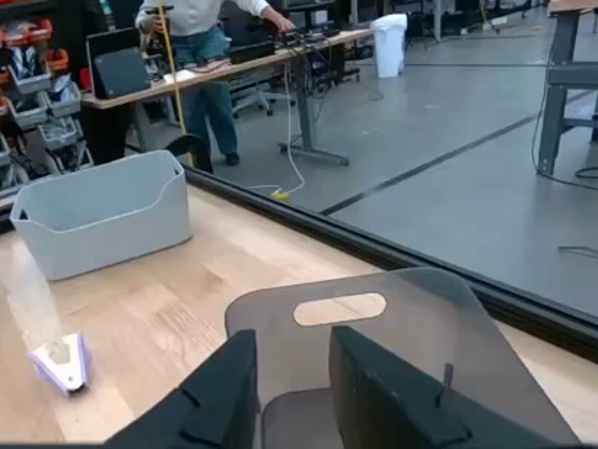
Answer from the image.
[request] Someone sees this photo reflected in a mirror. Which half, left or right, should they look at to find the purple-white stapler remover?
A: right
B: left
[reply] A
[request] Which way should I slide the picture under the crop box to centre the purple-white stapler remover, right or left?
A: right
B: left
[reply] A
